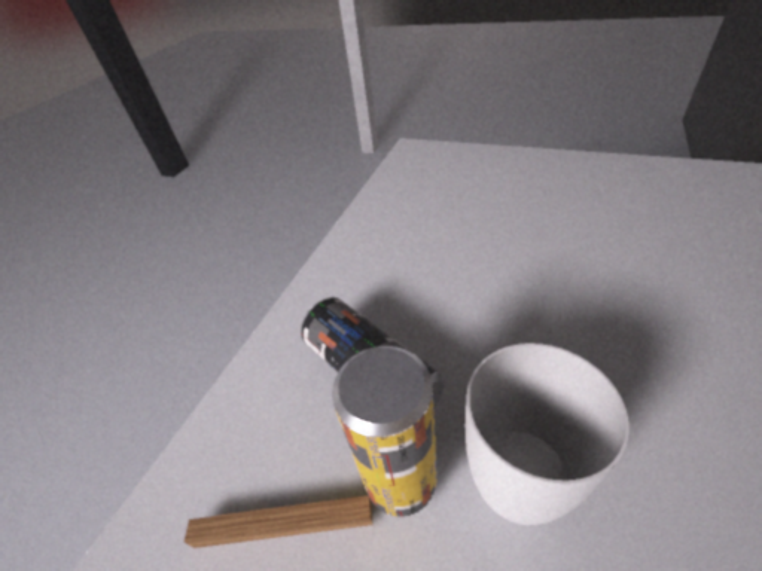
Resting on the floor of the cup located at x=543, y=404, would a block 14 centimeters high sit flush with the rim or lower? Nope
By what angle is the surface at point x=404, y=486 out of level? 90°
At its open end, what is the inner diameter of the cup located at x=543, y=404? 8 centimeters
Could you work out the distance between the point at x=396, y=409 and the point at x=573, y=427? 15 centimeters
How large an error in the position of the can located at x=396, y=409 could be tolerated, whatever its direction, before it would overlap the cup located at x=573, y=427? 2 centimeters
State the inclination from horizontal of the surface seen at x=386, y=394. 0°
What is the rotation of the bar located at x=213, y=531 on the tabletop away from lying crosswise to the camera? 5°
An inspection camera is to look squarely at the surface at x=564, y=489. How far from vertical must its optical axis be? 89°
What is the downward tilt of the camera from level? 44°
